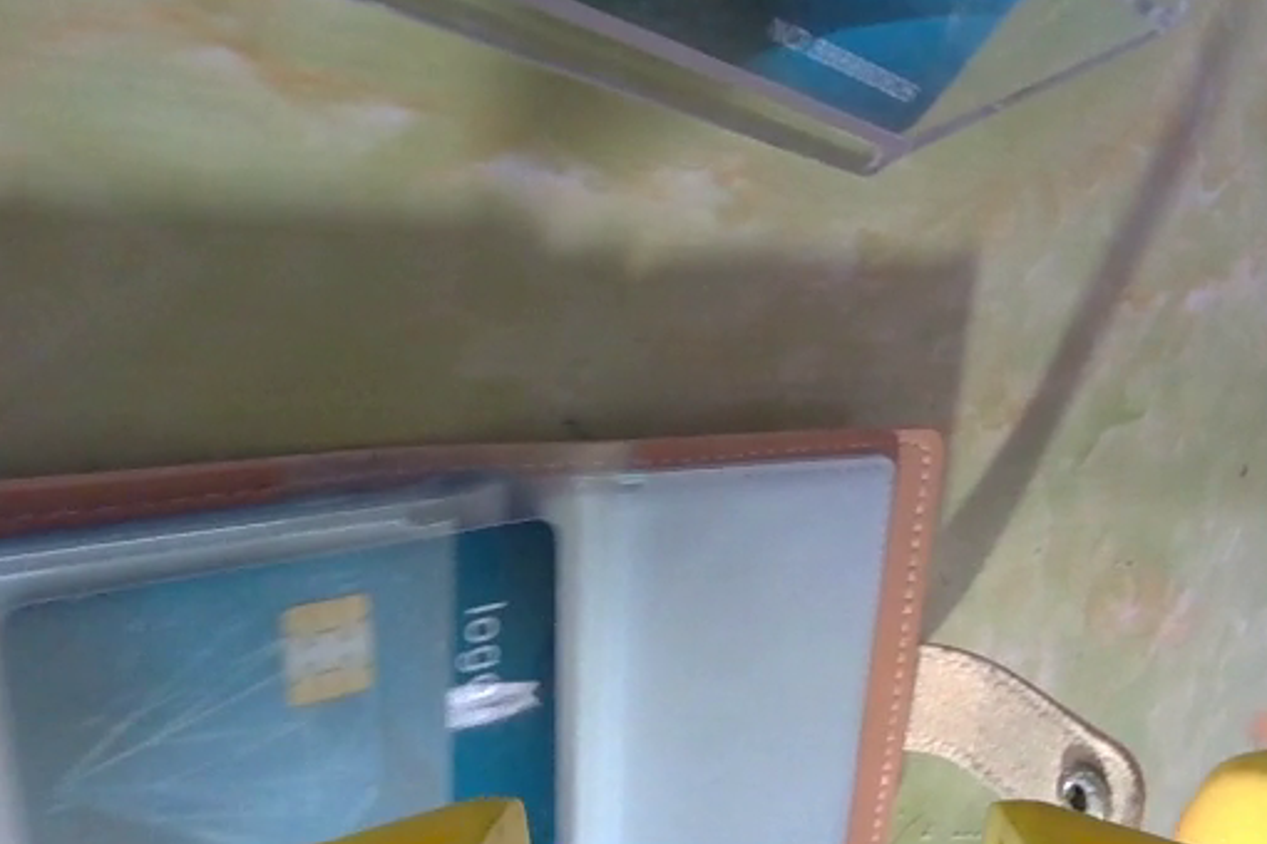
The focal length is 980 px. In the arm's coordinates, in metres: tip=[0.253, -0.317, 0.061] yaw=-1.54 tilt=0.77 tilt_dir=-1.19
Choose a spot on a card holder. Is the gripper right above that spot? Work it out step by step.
Card holder: pixel (739, 584)
Where the gripper would land: (570, 671)
Offset right in the image ≈ 0.026 m
Offset up in the image ≈ 0.005 m
Image right, in the arm's axes = (cos(yaw), sin(yaw)) = (cos(-1.54), sin(-1.54)) = (0.031, -1.000)
Image up, in the arm's axes = (-sin(yaw), cos(yaw)) = (1.000, 0.031)
Move = offset right × image right + offset up × image up = 0.026 × (0.031, -1.000) + 0.005 × (1.000, 0.031) = (0.006, -0.026) m
New position = tip + move = (0.253, -0.317) + (0.006, -0.026) = (0.259, -0.343) m
Distance to move = √(0.006² + (-0.026)²) = 0.027 m
Lined up (within 0.02 m)? 0.027 ≥ 0.02, so no
